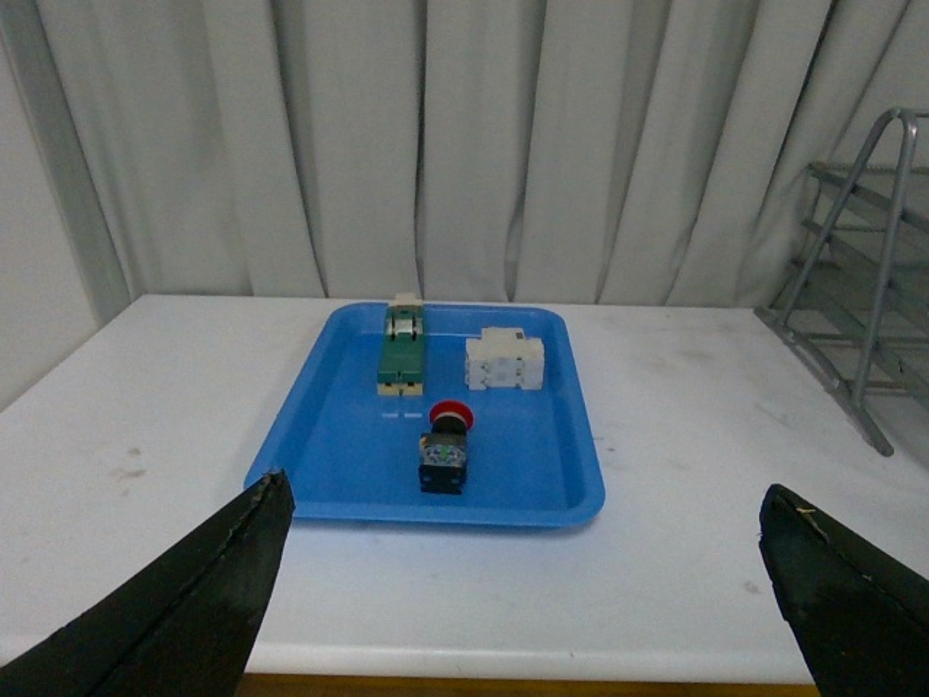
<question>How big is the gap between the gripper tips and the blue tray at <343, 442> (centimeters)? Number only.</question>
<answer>43.5</answer>
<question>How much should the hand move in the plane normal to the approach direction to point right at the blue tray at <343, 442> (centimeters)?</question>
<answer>11.6 to the left; 25.5 down</answer>
